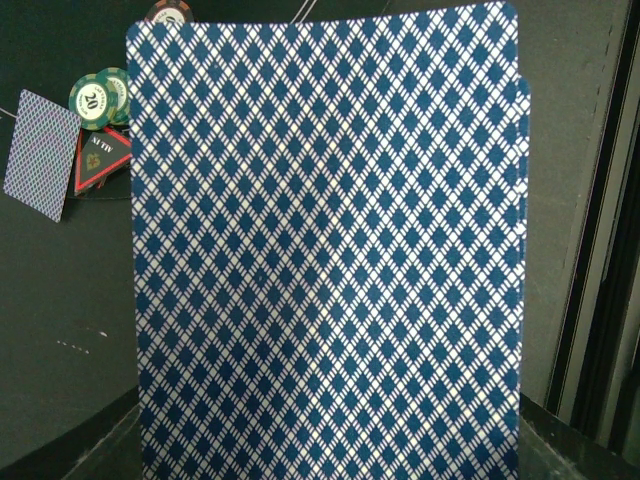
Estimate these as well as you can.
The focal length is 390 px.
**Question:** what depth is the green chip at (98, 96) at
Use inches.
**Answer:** About 11.0 inches from the camera.

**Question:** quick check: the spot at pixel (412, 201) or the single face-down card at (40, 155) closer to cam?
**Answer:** It's the spot at pixel (412, 201).

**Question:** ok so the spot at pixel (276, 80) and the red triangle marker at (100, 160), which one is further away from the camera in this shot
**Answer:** The red triangle marker at (100, 160) is farther.

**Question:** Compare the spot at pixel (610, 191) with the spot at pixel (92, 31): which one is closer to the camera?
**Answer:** It looks like the spot at pixel (610, 191) is nearer.

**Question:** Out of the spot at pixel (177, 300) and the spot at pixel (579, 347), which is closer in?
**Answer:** I'd say the spot at pixel (177, 300).

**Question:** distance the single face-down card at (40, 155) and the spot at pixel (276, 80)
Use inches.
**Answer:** Straight line: 12.4 inches.

